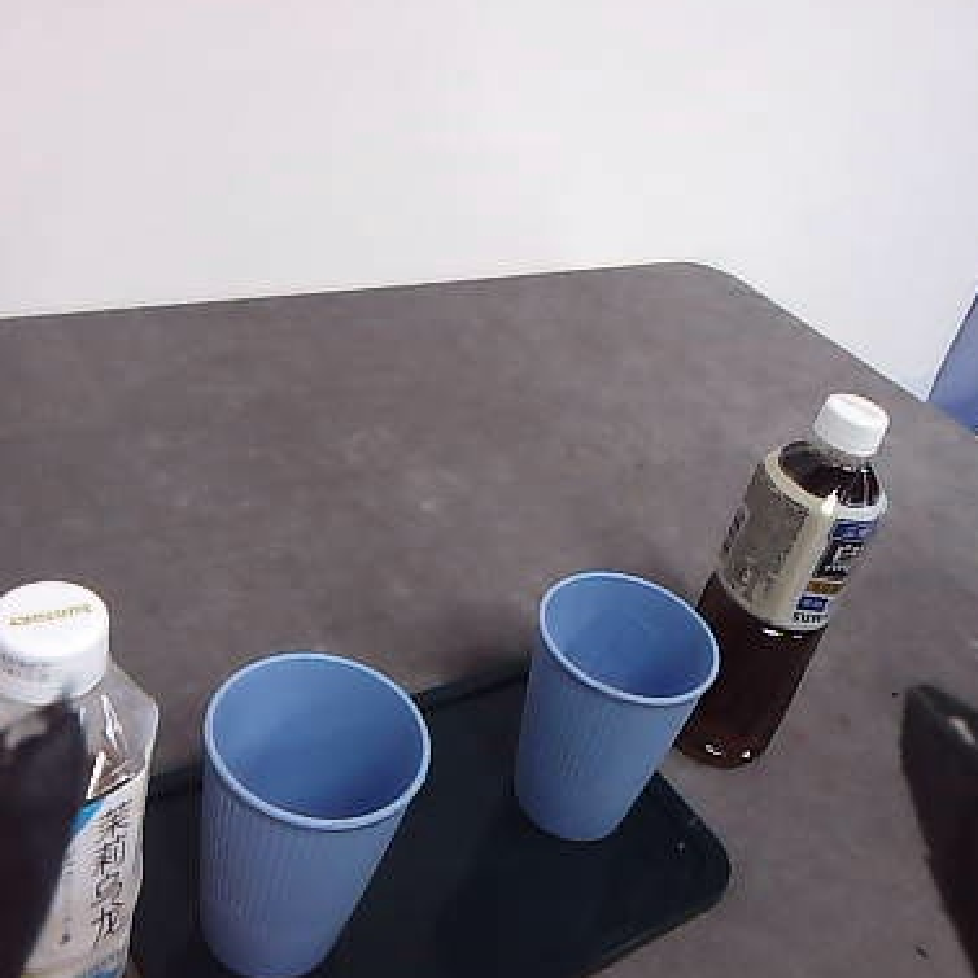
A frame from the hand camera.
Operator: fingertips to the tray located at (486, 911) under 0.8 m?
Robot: Yes
